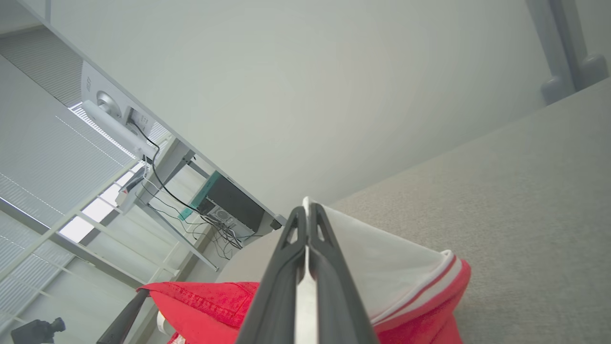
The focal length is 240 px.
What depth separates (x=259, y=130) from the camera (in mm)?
712

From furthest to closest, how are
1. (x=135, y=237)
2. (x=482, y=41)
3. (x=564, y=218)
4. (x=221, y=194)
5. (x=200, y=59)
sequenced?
1. (x=135, y=237)
2. (x=221, y=194)
3. (x=200, y=59)
4. (x=482, y=41)
5. (x=564, y=218)

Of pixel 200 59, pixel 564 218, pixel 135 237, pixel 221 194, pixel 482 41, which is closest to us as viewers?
pixel 564 218

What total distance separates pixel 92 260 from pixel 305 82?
1.866 meters

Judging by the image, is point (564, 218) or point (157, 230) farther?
point (157, 230)

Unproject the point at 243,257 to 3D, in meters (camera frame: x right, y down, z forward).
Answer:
(-0.170, 0.240, 0.656)

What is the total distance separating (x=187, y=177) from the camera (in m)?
1.870

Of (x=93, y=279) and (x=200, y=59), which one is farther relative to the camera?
(x=93, y=279)

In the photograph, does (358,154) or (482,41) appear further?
(358,154)

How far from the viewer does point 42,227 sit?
1.387 metres

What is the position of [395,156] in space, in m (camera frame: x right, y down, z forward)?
(0.258, -0.041, 0.671)

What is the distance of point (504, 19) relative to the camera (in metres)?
0.429

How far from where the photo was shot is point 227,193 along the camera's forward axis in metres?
1.346

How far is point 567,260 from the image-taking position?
181 millimetres

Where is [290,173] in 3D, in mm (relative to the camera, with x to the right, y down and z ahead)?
(-46, 9, 789)

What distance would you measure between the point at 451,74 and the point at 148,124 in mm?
991

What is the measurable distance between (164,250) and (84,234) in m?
0.503

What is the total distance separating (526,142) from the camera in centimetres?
29.2

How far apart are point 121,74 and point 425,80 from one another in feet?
2.735

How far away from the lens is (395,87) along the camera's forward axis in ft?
1.822

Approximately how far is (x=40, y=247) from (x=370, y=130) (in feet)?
6.853

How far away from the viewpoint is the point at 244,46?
56.9cm

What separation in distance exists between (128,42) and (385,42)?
0.660m
